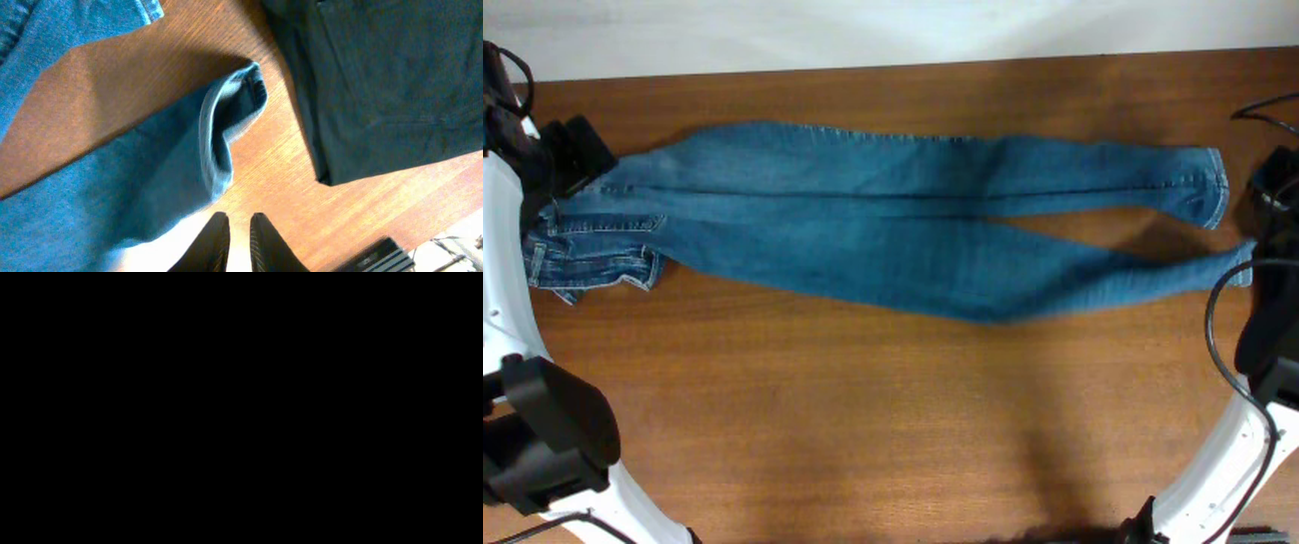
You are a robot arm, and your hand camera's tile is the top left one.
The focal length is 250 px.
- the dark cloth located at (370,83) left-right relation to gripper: right
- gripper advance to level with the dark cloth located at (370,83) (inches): 4.7
